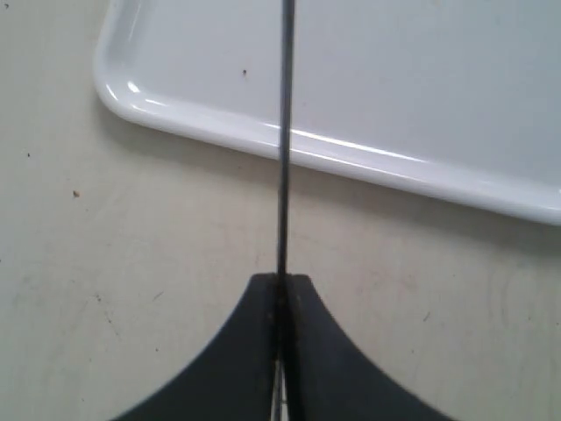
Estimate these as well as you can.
The estimated depth of point [199, 23] from the camera is 22.5 cm.
Along the camera's viewing axis, point [299, 244] is 20.8 cm out.
The estimated depth of point [186, 158] from the camera is 21.9 cm.
The direct distance between point [186, 158] and point [34, 296] works out to 10.2 cm.
